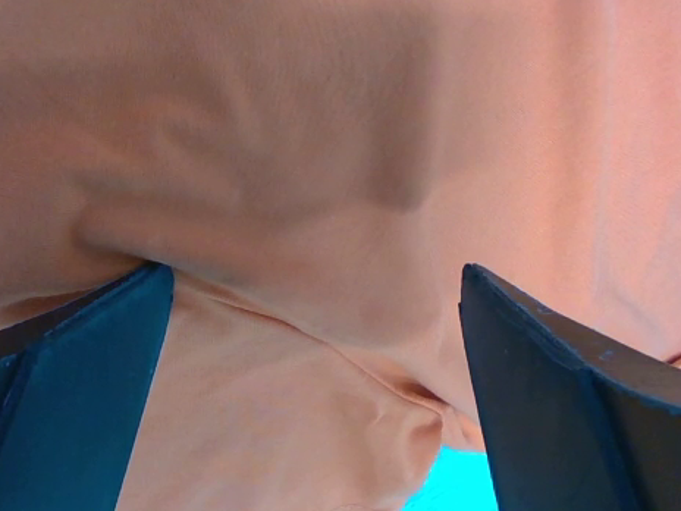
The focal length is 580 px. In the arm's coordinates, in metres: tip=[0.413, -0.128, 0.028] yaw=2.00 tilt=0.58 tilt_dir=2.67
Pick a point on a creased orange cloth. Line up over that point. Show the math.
Creased orange cloth: pixel (316, 81)
Spot straight below the gripper: (281, 237)
Offset right in the image ~ 0.010 m
Offset up in the image ~ 0.045 m
Image right, in the arm's axes = (cos(yaw), sin(yaw)) = (cos(2.00), sin(2.00)) = (-0.416, 0.909)
Image up, in the arm's axes = (-sin(yaw), cos(yaw)) = (-0.909, -0.416)
Move = offset right * image right + offset up * image up = 0.010 * (-0.416, 0.909) + 0.045 * (-0.909, -0.416) = (-0.045, -0.010) m
Target = tip + move = (0.413, -0.128) + (-0.045, -0.010) = (0.368, -0.138) m
Length of the move = sqrt((-0.045)**2 + (-0.010)**2) = 0.046 m
Already lined up (within 0.02 m)? 0.046 >= 0.02, so no
